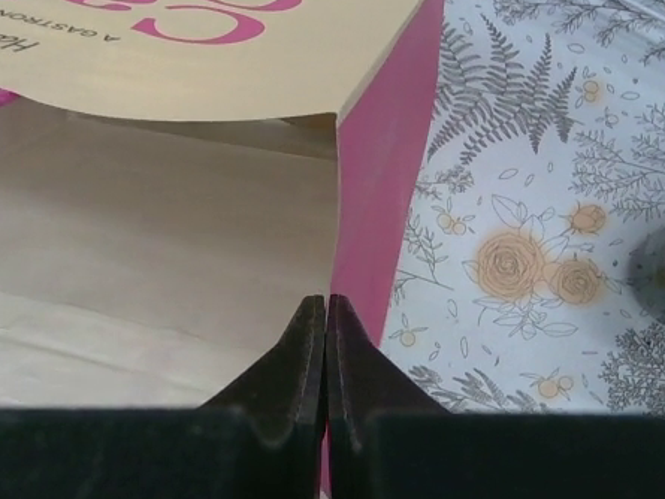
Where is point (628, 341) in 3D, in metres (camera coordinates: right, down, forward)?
(0.179, 0.055, 0.354)

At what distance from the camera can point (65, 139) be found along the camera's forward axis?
28.4 cm

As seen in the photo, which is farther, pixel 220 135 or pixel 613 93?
pixel 613 93

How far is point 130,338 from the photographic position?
197mm

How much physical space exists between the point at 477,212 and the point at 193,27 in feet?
0.854

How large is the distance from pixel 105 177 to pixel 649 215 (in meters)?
0.312

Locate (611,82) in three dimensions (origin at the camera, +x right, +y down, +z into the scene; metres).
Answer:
(0.176, -0.105, 0.365)

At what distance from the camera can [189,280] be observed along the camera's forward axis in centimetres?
22.3

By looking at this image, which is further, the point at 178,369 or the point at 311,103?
the point at 178,369

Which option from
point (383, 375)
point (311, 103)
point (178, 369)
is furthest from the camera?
point (178, 369)

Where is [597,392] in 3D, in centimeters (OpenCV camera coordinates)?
(15.9, 8.6, 35.4)

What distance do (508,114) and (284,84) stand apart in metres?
0.279

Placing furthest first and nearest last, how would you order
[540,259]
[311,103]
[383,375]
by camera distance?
[540,259]
[311,103]
[383,375]

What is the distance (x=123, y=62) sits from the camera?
0.402 feet

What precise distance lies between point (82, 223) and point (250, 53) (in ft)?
0.456

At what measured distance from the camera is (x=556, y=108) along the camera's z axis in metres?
0.367

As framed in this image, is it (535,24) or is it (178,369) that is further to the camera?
(535,24)

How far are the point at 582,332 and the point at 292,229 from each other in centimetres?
20.7

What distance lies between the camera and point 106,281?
21.6 centimetres

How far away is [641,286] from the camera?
35.5 centimetres

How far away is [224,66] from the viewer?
0.127m

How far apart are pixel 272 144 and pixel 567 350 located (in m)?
0.216

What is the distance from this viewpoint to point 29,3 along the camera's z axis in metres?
0.145
